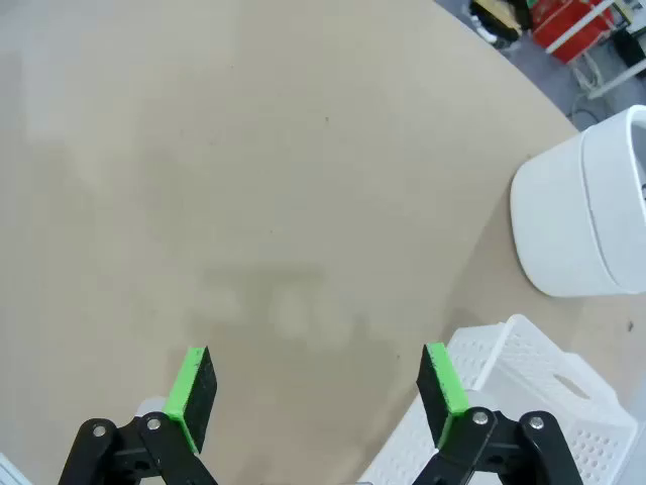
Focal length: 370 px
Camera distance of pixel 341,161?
The estimated depth of pixel 341,161 from the camera is 26.8 cm.
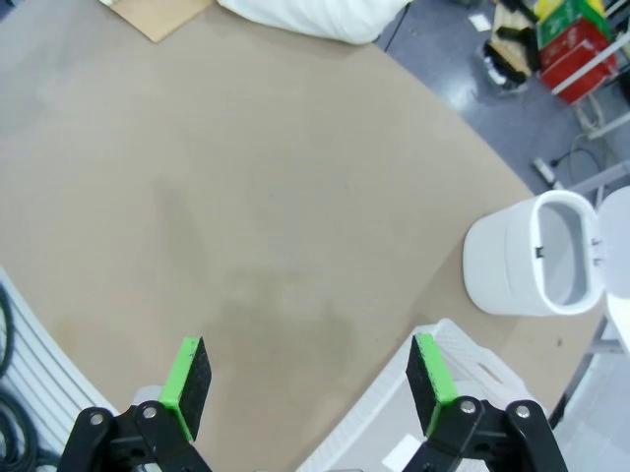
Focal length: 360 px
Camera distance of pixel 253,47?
The estimated depth of pixel 253,47 from the camera is 43.8 cm.
